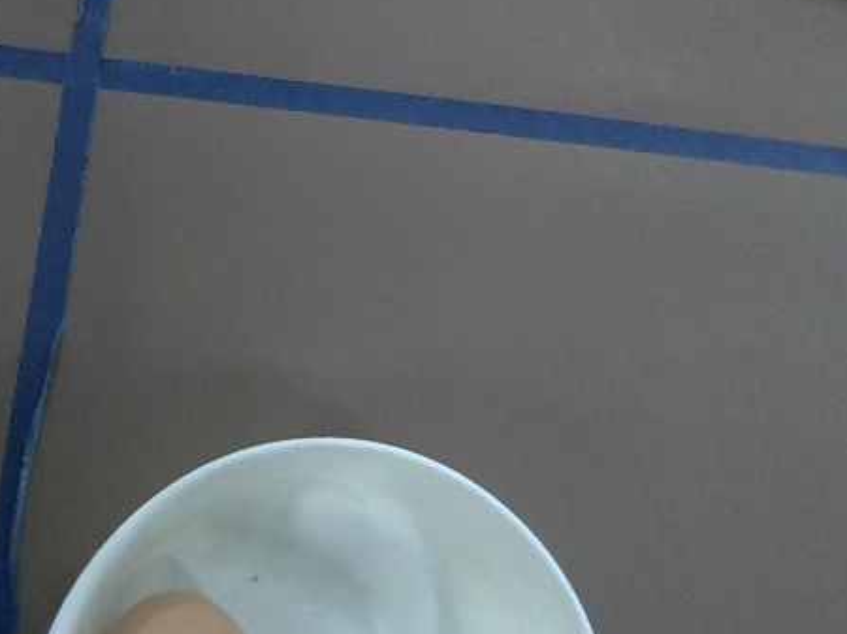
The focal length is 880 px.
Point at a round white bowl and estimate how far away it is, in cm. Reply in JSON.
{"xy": [335, 527], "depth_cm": 21.6}
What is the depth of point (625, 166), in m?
0.271
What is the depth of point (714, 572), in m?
0.243
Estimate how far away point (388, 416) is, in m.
0.241
